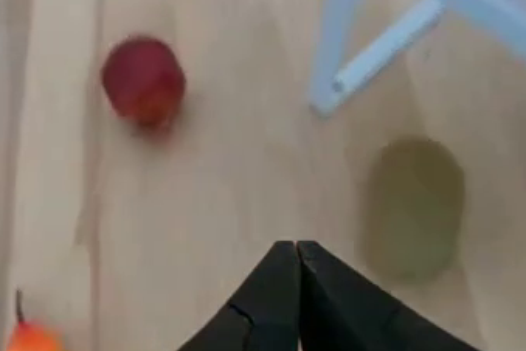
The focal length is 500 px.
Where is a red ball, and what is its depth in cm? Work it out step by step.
Position in the image: (143, 78)
Edge pixels: (127, 120), (160, 41)
Size in pixels = √((160 − 127)² + (120 − 41)²) = 86 px
Real size ≈ 4.6 cm
Depth = focal length × real size ÷ size in pixels = 500 × 4.6 ÷ 86 = 26.7 cm
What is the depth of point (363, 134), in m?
0.288
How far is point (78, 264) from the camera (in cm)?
26.1
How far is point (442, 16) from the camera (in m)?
0.322
